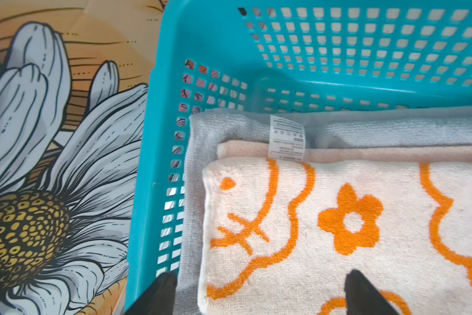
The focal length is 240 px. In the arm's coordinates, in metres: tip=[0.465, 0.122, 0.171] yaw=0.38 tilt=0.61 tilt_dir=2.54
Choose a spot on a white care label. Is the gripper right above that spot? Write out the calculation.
White care label: pixel (287, 137)
Where the gripper would land: (305, 223)
Offset right in the picture ≈ -0.014 m
Offset up in the picture ≈ 0.062 m
Picture right, in the arm's axes = (cos(yaw), sin(yaw)) = (cos(0.38), sin(0.38)) = (0.929, 0.371)
Picture up, in the arm's axes = (-sin(yaw), cos(yaw)) = (-0.371, 0.929)
Move = offset right × picture right + offset up × picture up = -0.014 × (0.929, 0.371) + 0.062 × (-0.371, 0.929) = (-0.036, 0.052) m
New position = tip + move = (0.465, 0.122) + (-0.036, 0.052) = (0.429, 0.174) m
Distance to move = √((-0.036)² + 0.052²) = 0.063 m
Lined up (within 0.02 m)? 0.063 ≥ 0.02, so no
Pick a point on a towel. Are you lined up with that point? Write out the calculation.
Towel: pixel (468, 239)
Where the gripper would land: (305, 223)
Offset right in the picture ≈ 0.108 m
Offset up in the picture ≈ -0.007 m
Picture right, in the arm's axes = (cos(yaw), sin(yaw)) = (cos(0.38), sin(0.38)) = (0.929, 0.371)
Picture up, in the arm's axes = (-sin(yaw), cos(yaw)) = (-0.371, 0.929)
Move = offset right × picture right + offset up × picture up = 0.108 × (0.929, 0.371) + (-0.007) × (-0.371, 0.929) = (0.103, 0.034) m
New position = tip + move = (0.465, 0.122) + (0.103, 0.034) = (0.568, 0.156) m
Distance to move = √(0.103² + 0.034²) = 0.108 m
Lined up (within 0.02 m)? 0.108 ≥ 0.02, so no
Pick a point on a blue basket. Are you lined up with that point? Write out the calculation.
Blue basket: pixel (418, 34)
Where the gripper would land: (305, 223)
Offset right in the picture ≈ 0.072 m
Offset up in the picture ≈ 0.116 m
Picture right, in the arm's axes = (cos(yaw), sin(yaw)) = (cos(0.38), sin(0.38)) = (0.929, 0.371)
Picture up, in the arm's axes = (-sin(yaw), cos(yaw)) = (-0.371, 0.929)
Move = offset right × picture right + offset up × picture up = 0.072 × (0.929, 0.371) + 0.116 × (-0.371, 0.929) = (0.024, 0.134) m
New position = tip + move = (0.465, 0.122) + (0.024, 0.134) = (0.489, 0.256) m
Distance to move = √(0.024² + 0.134²) = 0.136 m
Lined up (within 0.02 m)? 0.136 ≥ 0.02, so no
